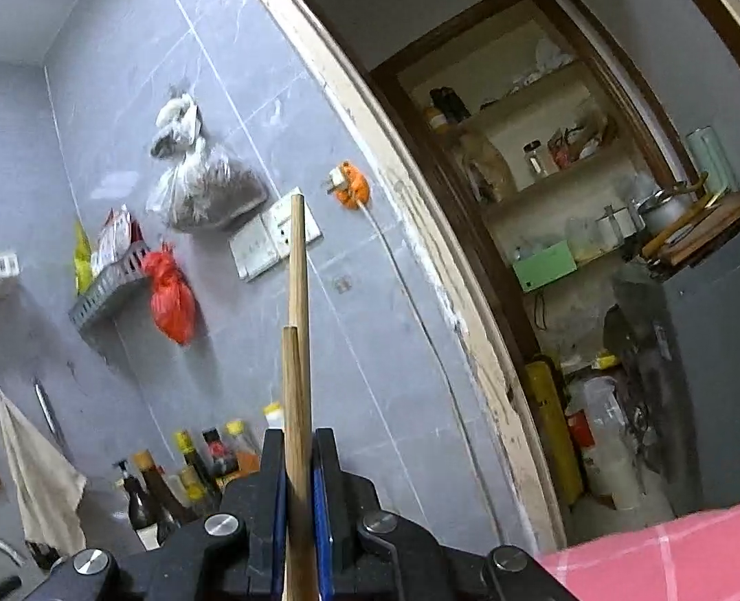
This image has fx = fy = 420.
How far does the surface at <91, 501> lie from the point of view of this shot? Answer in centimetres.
~66.1 centimetres
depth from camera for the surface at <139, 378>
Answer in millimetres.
~888 millimetres
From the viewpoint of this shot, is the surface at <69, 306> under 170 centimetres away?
yes
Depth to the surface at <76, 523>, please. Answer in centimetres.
~56.9 centimetres
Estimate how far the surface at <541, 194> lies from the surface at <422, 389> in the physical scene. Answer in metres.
~1.439 metres
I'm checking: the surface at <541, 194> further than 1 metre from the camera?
yes
